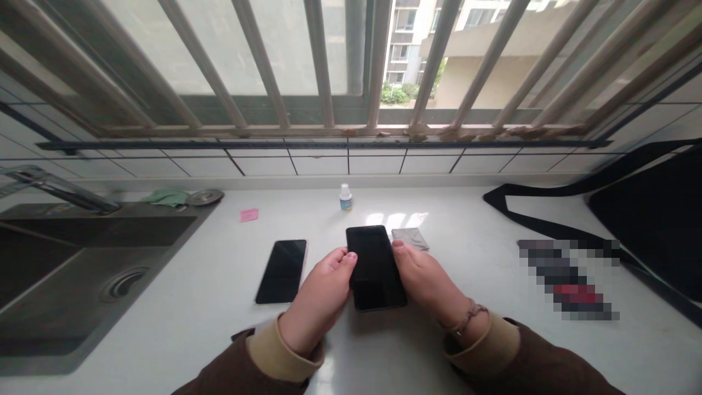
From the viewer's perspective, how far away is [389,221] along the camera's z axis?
434 mm

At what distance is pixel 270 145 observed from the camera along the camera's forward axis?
0.423 metres

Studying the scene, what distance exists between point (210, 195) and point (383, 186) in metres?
0.494

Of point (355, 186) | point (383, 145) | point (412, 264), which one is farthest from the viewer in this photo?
point (355, 186)

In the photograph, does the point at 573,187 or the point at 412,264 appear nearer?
the point at 412,264

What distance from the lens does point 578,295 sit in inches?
12.63

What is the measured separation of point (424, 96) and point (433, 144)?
0.135 meters

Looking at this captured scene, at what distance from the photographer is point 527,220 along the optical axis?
450 mm

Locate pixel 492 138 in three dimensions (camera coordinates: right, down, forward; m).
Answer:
(0.328, -0.194, 0.423)

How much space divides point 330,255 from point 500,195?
529 millimetres

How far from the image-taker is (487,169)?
1.725 feet

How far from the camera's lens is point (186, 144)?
0.416 meters

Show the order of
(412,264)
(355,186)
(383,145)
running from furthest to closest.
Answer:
1. (355,186)
2. (383,145)
3. (412,264)

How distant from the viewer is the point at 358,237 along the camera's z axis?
0.319 metres

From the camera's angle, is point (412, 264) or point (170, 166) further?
point (170, 166)

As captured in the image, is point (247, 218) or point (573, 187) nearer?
point (247, 218)

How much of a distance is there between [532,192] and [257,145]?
0.798m

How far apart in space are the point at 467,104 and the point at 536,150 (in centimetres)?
27.2

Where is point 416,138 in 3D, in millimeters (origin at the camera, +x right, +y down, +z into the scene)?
(144, -190, 419)

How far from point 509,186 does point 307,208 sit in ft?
1.964

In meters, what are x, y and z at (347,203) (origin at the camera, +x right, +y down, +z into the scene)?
(-0.020, 0.016, 0.425)

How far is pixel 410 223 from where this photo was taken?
0.430m

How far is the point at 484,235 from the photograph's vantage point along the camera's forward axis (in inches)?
16.04
